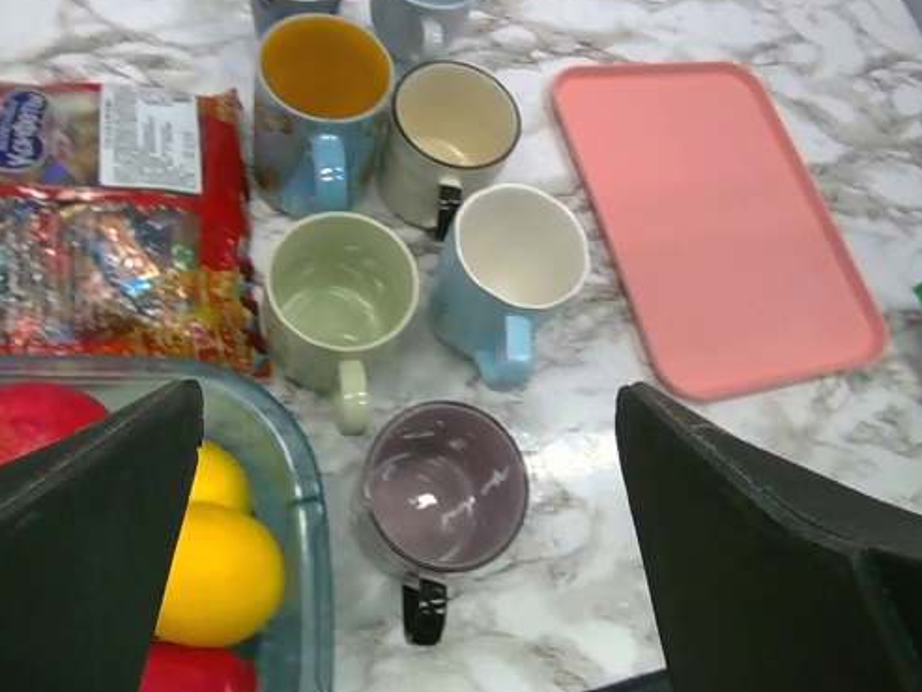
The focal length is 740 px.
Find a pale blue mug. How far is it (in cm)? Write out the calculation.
Pixel: (509, 264)
Endpoints: (458, 352), (551, 196)
Span in pixels = √((551 - 458)² + (352 - 196)²) = 182 px
Real span ≈ 11.5 cm
Depth = focal length · real span / span in pixels = 740 · 11.5 / 182 = 46.8 cm
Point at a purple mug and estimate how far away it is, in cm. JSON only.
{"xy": [444, 489], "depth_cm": 46.4}
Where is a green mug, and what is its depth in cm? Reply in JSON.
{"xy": [337, 292], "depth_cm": 50.2}
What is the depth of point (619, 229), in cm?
58.6
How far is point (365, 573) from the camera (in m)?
0.435
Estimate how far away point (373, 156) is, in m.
0.485
